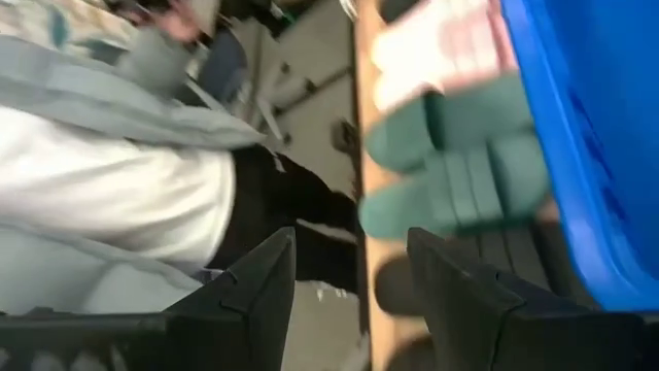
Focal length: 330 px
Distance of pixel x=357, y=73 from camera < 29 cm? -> No.
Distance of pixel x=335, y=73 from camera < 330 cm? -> Yes.
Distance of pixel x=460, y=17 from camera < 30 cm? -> No.
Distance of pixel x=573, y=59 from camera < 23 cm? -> No.
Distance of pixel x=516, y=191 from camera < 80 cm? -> Yes.
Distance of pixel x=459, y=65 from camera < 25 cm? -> No.
